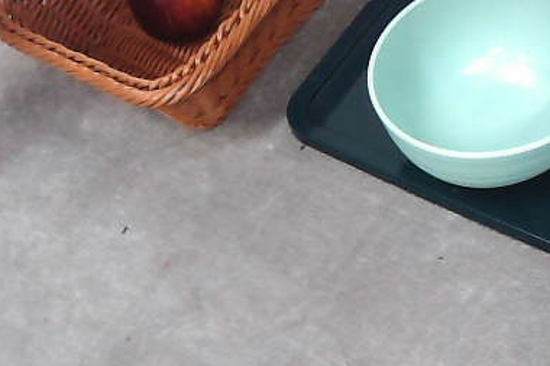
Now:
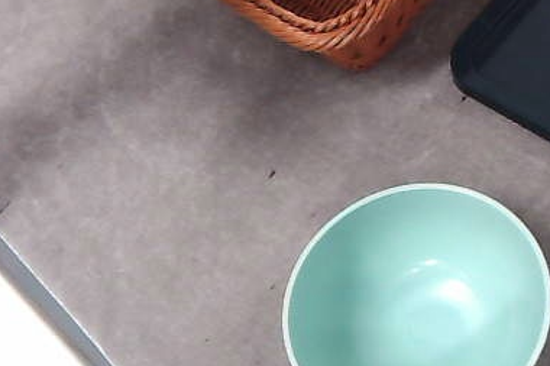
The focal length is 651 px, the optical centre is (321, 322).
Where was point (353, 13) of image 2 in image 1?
[184, 70]
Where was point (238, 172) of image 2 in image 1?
[90, 232]
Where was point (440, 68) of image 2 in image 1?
[280, 122]
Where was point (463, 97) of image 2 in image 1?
[302, 146]
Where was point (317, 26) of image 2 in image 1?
[151, 84]
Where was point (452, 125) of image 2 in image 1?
[293, 171]
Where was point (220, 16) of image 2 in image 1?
[70, 89]
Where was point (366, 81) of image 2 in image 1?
[212, 138]
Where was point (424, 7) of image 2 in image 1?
[261, 70]
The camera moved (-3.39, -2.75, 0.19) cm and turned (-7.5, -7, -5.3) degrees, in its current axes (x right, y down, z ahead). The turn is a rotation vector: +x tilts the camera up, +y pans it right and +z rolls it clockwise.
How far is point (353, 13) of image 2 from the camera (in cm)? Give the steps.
In image 1: (184, 70)
Lens distortion: small
Without the rotation = (184, 70) rotated by (7.5, 7, 5.3) degrees = (288, -37)
Parallax in x = 288 - 353 = -65 px
Pixels from centre = 288 - 321 = -33 px
Depth = (focal length · move right - pixels from centre · move ahead) / parallax = (651 · (-3.39) - (-33) · 0.19) / (-65) = (-2206.89 - (-6.27)) / (-65) = -2200.62 / (-65) = 33.9 cm
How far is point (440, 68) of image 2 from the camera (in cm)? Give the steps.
In image 1: (280, 122)
Lens distortion: small
Without the rotation = (280, 122) rotated by (7.5, 7, 5.3) degrees = (383, 25)
Parallax in x = 383 - 440 = -57 px
Pixels from centre = 383 - 321 = 62 px
Depth = (focal length · move right - pixels from centre · move ahead) / parallax = (651 · (-3.39) - 62 · 0.19) / (-57) = (-2206.89 - 11.78) / (-57) = -2218.67 / (-57) = 38.9 cm
